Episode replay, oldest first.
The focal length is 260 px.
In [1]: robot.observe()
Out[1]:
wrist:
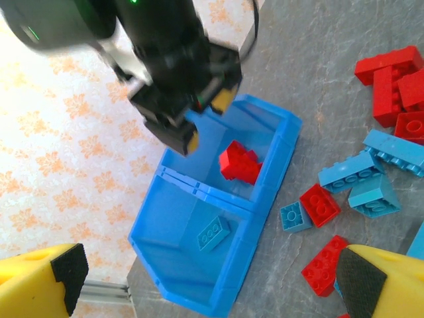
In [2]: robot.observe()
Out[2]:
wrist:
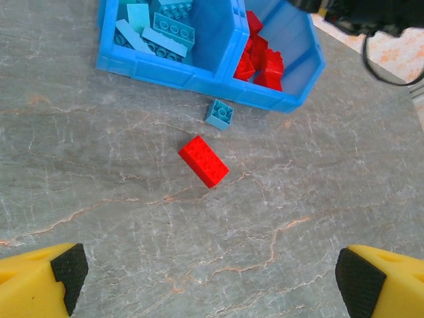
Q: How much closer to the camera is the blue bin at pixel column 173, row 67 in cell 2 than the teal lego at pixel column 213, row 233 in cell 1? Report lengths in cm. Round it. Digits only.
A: 14
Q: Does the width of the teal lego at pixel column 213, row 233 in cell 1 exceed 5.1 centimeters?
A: No.
